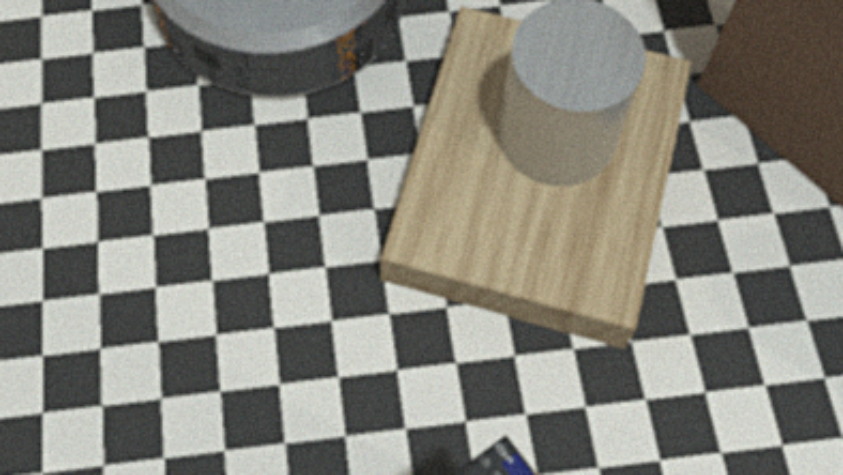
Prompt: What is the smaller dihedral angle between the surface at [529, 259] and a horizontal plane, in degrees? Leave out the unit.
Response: 0

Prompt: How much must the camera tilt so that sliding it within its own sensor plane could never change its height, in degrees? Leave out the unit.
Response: 23

